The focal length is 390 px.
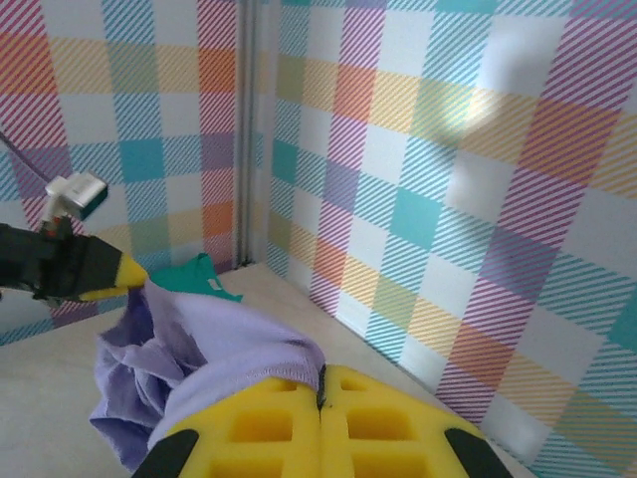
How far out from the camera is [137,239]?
0.859 metres

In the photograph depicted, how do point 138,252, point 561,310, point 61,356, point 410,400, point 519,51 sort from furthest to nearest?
point 138,252 > point 61,356 > point 561,310 > point 519,51 > point 410,400

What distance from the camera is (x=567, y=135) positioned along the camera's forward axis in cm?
46.9

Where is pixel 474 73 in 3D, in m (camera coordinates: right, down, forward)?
(0.219, -0.229, 0.531)

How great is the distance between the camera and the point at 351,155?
728 mm

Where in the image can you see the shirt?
(218, 348)

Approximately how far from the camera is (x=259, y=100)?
886 millimetres

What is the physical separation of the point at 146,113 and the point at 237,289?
16.85 inches

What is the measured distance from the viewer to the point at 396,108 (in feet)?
2.077

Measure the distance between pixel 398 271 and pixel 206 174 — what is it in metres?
0.497

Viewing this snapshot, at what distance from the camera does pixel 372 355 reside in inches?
30.73

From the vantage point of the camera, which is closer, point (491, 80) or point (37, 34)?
point (491, 80)

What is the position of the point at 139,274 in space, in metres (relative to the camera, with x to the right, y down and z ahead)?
(-0.176, 0.034, 0.394)

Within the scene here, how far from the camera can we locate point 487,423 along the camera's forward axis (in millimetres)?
648

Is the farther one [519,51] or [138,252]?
[138,252]

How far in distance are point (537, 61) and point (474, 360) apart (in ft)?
1.475

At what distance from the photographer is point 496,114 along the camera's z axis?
523 mm

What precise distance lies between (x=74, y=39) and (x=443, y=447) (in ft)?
2.621
